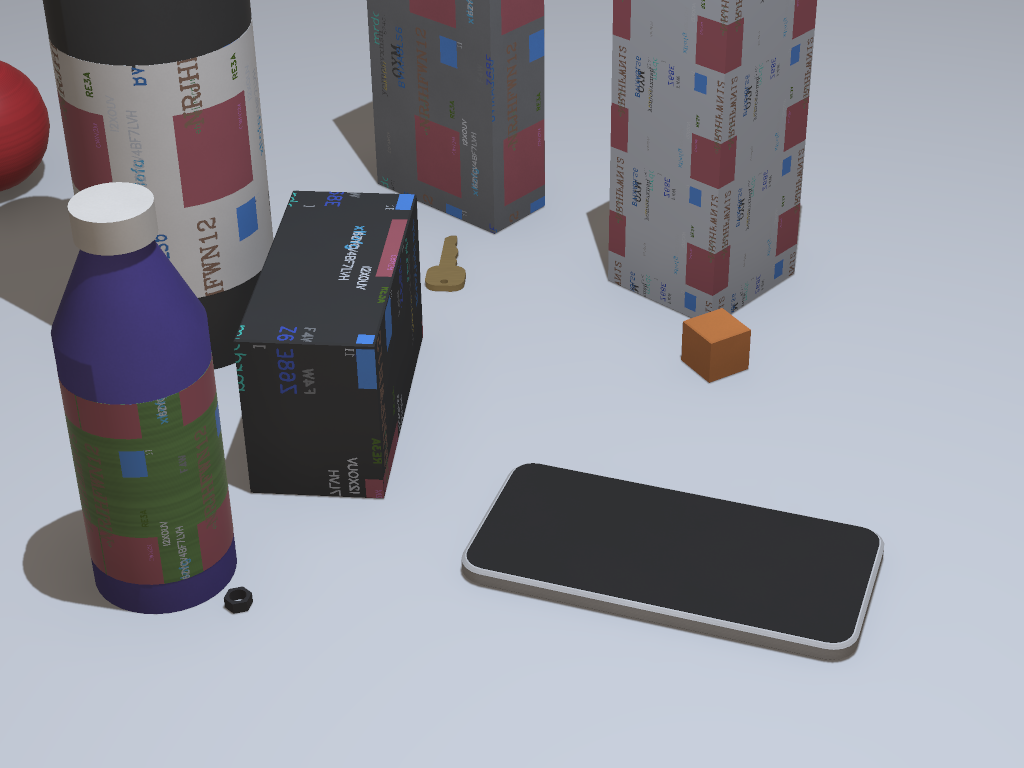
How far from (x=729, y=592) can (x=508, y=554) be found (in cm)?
8.9

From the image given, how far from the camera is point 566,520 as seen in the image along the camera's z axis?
758mm

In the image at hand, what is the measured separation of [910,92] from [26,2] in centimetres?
58.0

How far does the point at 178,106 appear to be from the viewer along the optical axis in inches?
31.22

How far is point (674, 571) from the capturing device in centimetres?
73.1

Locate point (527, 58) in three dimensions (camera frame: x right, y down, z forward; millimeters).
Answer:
(8, -164, 937)

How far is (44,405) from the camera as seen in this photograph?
2.777ft

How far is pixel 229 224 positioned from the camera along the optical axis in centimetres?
83.6

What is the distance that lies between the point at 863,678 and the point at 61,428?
1.215ft

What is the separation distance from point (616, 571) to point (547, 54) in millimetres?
511

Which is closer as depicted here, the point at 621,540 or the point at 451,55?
the point at 621,540

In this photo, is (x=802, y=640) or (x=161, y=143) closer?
(x=802, y=640)

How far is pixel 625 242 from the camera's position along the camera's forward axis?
910 millimetres

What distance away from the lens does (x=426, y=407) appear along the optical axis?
33.11 inches

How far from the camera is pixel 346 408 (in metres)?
0.760

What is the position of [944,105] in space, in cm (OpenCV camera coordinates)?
(25.3, -16.3, 109.2)
